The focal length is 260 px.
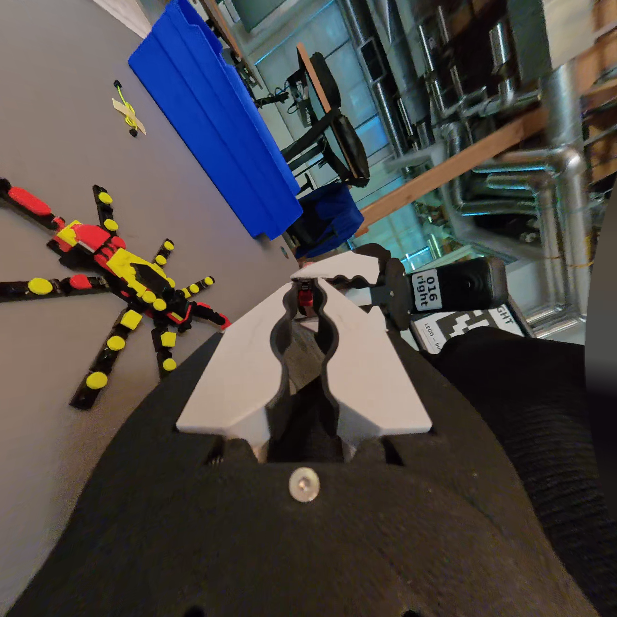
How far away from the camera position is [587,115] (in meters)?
2.115

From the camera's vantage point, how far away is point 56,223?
0.453 ft

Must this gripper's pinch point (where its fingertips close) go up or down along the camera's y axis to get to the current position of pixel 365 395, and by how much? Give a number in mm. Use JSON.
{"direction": "down", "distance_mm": 39}

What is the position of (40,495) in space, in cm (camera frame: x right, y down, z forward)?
(-10.2, 7.1, 9.8)

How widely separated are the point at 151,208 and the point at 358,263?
0.643 feet

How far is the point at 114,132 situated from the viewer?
24.0 centimetres

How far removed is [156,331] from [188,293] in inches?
1.86

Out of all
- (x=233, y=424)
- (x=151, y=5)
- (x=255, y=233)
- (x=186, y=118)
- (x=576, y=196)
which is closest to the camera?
(x=233, y=424)

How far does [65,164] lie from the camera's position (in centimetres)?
17.6

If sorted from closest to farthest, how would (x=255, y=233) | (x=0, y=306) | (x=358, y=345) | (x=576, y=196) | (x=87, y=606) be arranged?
(x=87, y=606) < (x=358, y=345) < (x=0, y=306) < (x=255, y=233) < (x=576, y=196)

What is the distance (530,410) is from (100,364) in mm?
321

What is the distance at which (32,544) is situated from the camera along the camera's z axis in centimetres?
9.1

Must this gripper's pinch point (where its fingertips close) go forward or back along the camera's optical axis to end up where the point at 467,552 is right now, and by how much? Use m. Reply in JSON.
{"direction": "back", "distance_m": 0.111}

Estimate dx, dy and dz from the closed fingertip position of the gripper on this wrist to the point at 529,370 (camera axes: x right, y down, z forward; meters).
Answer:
(0.229, 0.079, 0.116)

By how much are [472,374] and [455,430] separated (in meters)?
0.278

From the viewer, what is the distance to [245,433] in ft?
0.213

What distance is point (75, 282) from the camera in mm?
136

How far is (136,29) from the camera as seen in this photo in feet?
1.347

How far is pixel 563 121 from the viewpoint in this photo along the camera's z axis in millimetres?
1990

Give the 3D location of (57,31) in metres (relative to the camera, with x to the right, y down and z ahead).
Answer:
(-0.226, -0.248, 0.233)

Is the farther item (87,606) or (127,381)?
(127,381)

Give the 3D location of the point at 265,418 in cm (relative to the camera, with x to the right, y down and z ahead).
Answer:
(-1.1, 2.9, 6.8)

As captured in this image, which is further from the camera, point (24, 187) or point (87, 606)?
point (24, 187)

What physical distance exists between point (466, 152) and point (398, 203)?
0.748 meters

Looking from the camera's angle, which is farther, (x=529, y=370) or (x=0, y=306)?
(x=529, y=370)

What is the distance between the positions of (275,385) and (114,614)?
0.047m

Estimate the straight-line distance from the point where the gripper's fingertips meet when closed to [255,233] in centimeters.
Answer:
33.4
